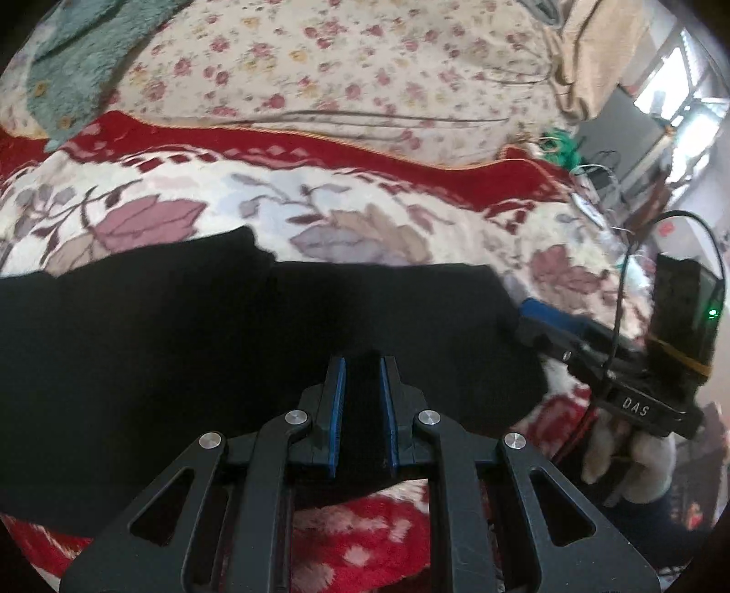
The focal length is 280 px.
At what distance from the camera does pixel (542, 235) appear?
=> 40 cm
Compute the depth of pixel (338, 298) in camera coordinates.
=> 15 cm
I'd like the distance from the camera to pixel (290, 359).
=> 12 cm
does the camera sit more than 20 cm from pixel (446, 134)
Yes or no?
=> yes
